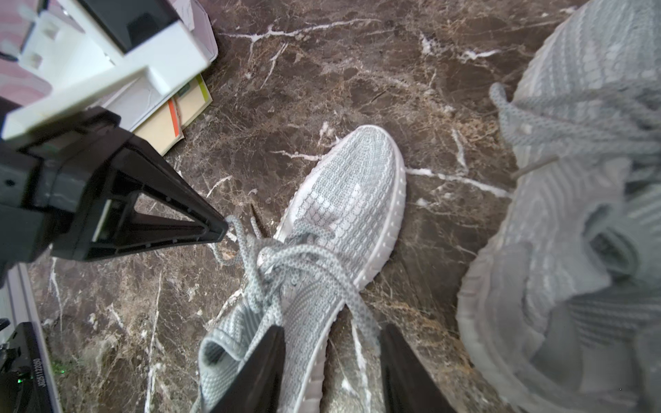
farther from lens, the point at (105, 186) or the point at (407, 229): point at (407, 229)
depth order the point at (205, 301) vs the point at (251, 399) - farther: point at (205, 301)
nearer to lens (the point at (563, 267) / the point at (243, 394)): point at (243, 394)
